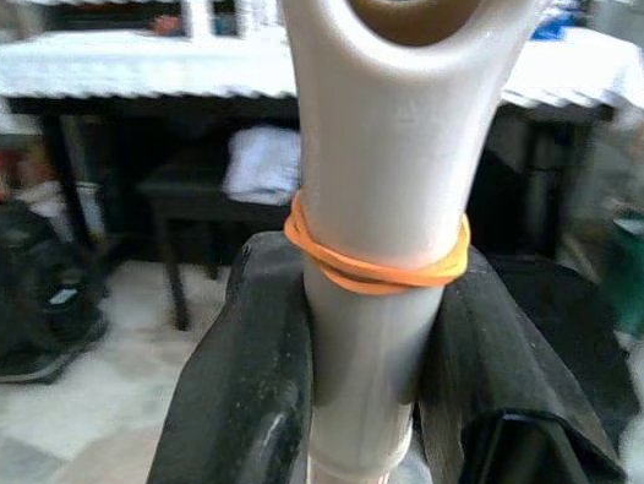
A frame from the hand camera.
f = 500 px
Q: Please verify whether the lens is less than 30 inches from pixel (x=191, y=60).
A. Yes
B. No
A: B
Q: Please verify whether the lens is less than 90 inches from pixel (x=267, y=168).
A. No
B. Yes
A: B
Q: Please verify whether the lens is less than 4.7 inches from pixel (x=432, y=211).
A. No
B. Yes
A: B
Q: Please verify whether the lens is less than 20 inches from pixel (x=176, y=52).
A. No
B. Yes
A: A
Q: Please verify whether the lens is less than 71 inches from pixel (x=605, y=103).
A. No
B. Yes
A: B
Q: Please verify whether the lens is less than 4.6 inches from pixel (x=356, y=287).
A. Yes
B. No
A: A
